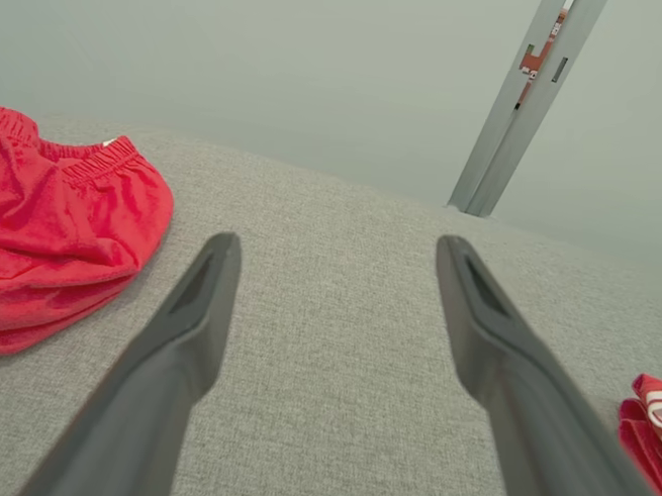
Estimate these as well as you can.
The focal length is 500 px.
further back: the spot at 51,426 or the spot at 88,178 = The spot at 88,178.
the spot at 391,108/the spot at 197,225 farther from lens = The spot at 391,108.
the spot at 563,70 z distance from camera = 67.2 cm.
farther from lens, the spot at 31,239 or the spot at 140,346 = The spot at 31,239.
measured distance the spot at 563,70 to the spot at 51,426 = 71.7 cm.
